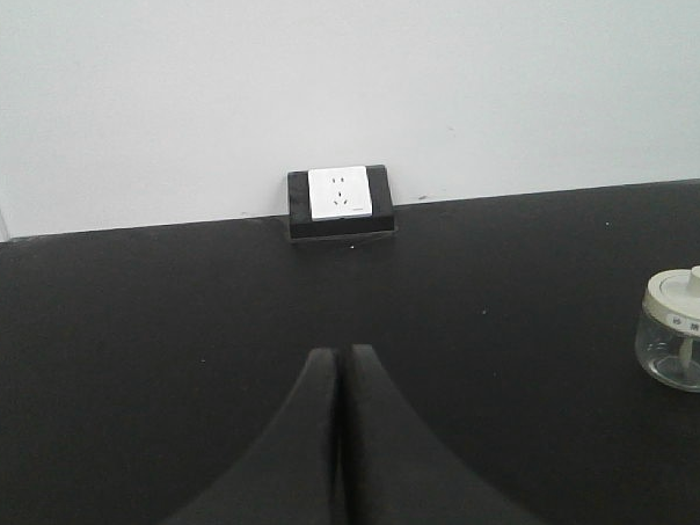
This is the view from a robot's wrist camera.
Need depth of the spot at (x=512, y=384) from the camera.
[a] 100.4 centimetres
[b] 388.7 centimetres
[c] 51.0 centimetres
[d] 197.5 centimetres

c

Need depth of the spot at (x=518, y=439) from the camera.
[a] 45.5 centimetres
[b] 23.3 centimetres
[c] 11.9 centimetres

a

What depth does the camera see the spot at (x=664, y=513) at?
[a] 184.8 centimetres
[b] 401.6 centimetres
[c] 39.1 centimetres
[d] 85.1 centimetres

c

How far off is the spot at (x=640, y=119) from whoever took this picture?
[a] 40.2 centimetres
[b] 177.2 centimetres
[c] 84.4 centimetres
[d] 372.1 centimetres

c

Could you estimate how far the spot at (x=483, y=286) is from the camera?
[a] 65.3 centimetres
[b] 37.0 centimetres

a

